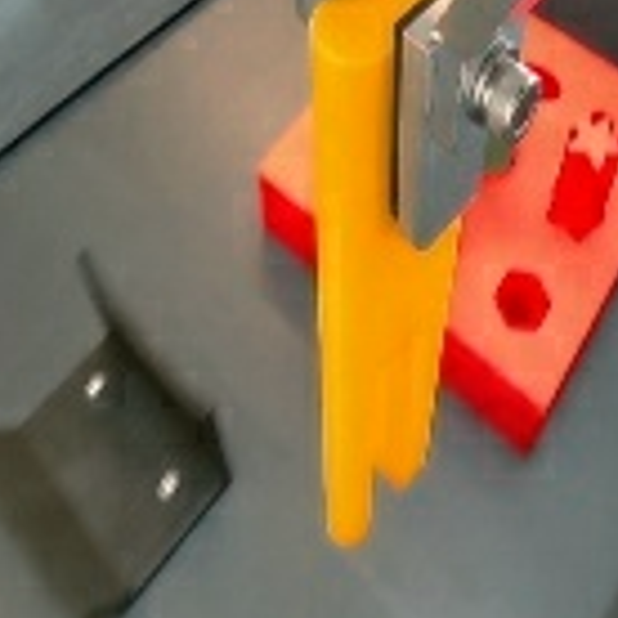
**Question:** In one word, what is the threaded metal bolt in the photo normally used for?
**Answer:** Fastening

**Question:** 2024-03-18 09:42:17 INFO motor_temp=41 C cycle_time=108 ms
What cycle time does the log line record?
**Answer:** 108 ms

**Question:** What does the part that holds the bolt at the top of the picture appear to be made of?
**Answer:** It appears to be made of metal.

**Question:** Compute the norm of the vector from the red board @ (562, 248) to the fixture @ (109, 445). Measure in centimetres.
**Answer:** ~30.7 cm

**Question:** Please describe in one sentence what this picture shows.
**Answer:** A yellow-orange finger-like part with a metal bracket and bolt is seen in front of a red block with shaped holes, on a grey surface with a dark angled bracket at the lower left.

